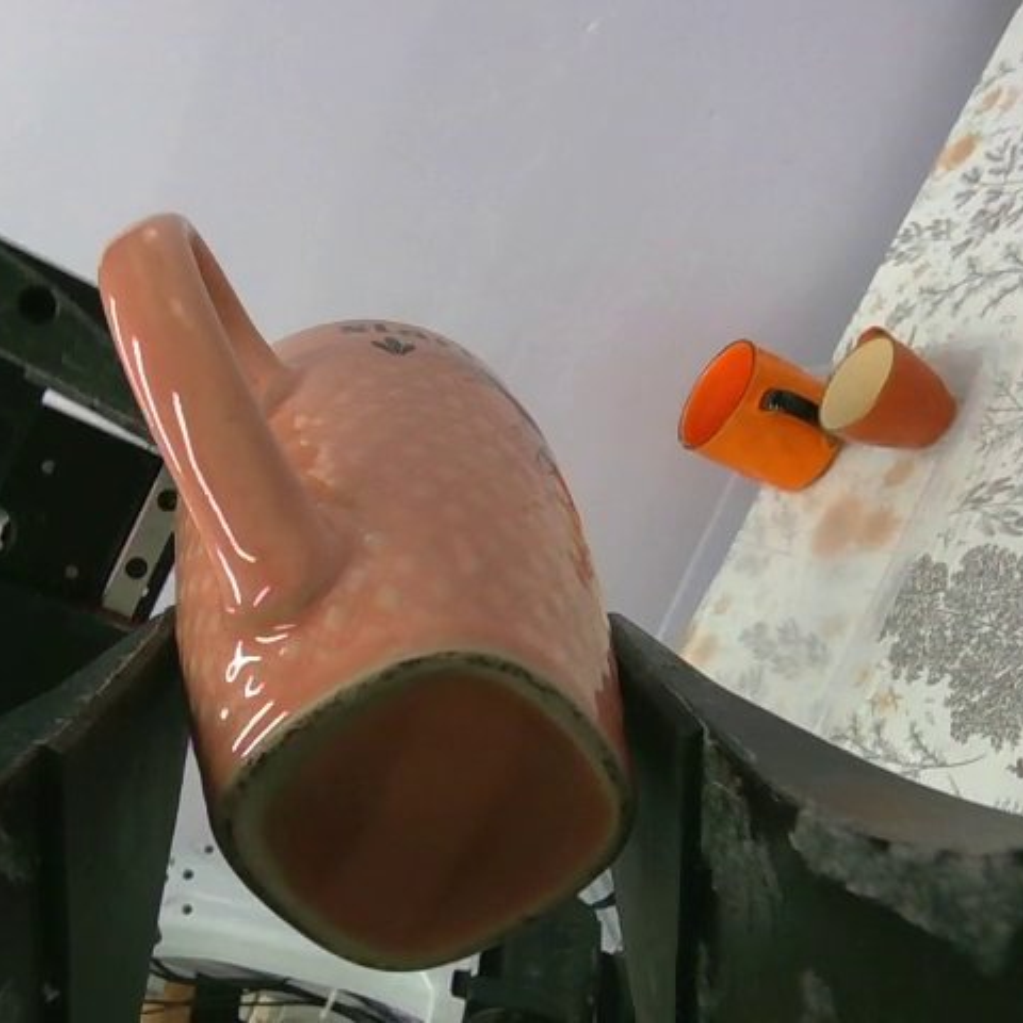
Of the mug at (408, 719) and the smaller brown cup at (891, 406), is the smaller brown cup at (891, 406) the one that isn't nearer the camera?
yes
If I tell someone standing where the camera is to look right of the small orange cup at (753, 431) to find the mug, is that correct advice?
no
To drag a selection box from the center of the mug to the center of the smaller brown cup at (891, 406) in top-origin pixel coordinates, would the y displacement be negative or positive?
negative
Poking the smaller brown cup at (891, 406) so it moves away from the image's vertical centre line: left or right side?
left
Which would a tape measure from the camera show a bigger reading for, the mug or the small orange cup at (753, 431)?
the small orange cup
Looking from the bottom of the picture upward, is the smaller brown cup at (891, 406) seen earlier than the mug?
no
